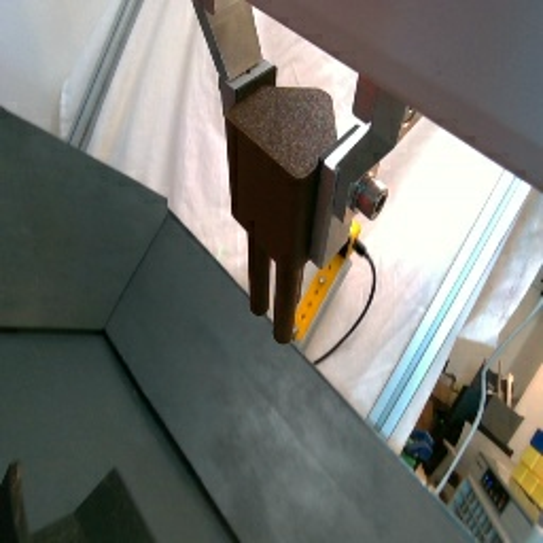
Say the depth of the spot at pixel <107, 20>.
Somewhere near 35.1 in.

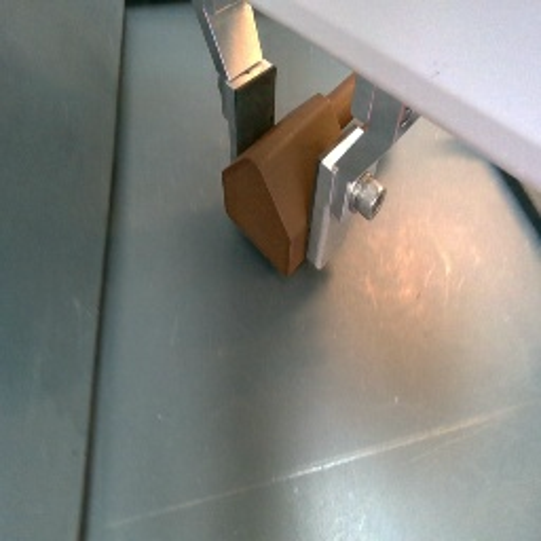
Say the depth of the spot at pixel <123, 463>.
Somewhere near 4.5 in.

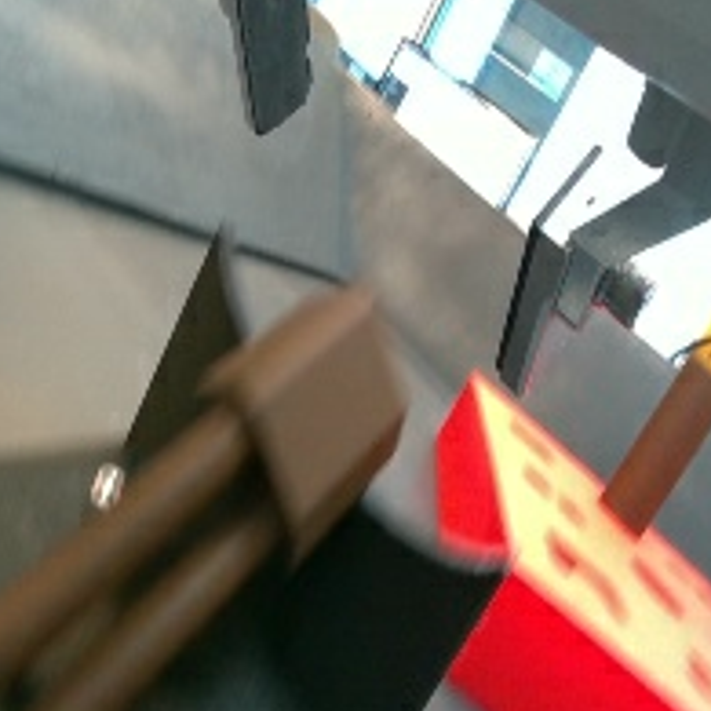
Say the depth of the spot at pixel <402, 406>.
Somewhere near 6.0 in.

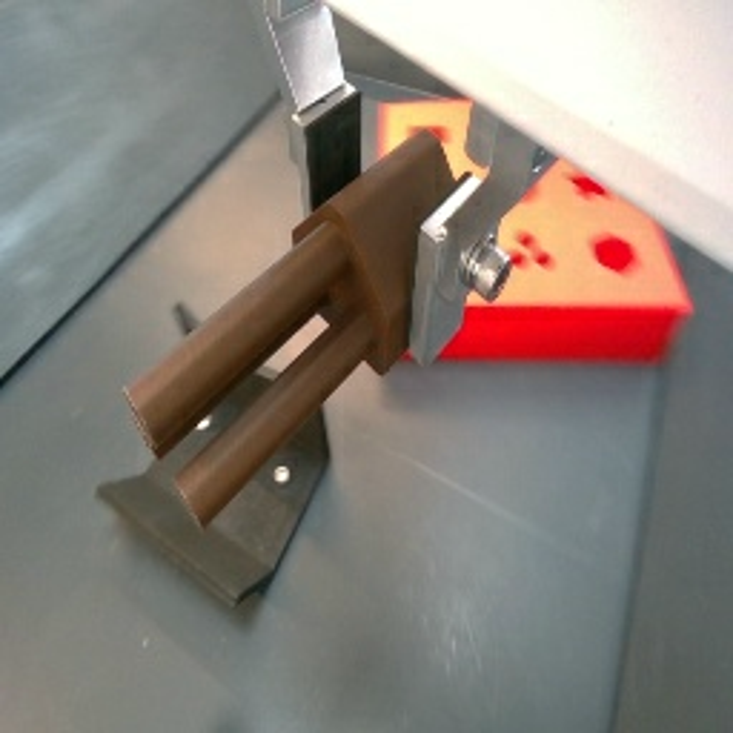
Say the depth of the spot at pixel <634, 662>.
Somewhere near 9.8 in.

